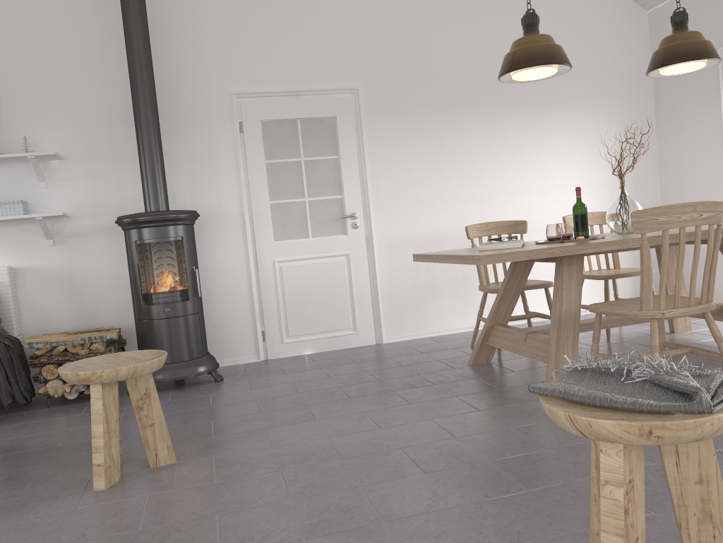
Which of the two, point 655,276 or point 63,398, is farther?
point 655,276

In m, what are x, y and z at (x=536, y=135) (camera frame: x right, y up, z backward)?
(1.51, 1.17, -5.40)

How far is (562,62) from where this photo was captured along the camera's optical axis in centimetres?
339

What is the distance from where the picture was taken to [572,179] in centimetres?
550

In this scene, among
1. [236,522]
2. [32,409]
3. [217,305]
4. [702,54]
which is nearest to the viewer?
[236,522]

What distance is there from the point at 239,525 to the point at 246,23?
153 inches

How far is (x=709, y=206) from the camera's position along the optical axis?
2606 millimetres

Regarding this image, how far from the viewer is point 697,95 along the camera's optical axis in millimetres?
5181

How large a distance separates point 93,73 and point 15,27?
58cm

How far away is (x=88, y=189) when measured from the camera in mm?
4540

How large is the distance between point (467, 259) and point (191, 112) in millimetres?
2640

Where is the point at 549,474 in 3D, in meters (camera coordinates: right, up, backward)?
(0.66, -0.71, -2.20)

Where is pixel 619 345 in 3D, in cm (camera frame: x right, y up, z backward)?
(172, -49, -418)

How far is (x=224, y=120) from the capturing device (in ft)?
15.6

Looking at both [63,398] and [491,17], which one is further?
[491,17]

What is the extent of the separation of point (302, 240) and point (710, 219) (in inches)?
119

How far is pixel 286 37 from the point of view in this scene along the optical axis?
15.9 feet

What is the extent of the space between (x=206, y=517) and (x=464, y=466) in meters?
0.94

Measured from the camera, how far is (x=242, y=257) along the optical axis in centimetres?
482

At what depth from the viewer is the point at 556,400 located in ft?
4.80

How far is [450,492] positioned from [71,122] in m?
3.82

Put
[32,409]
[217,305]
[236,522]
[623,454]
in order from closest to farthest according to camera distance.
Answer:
[623,454] → [236,522] → [32,409] → [217,305]

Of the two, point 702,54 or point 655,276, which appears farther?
point 655,276
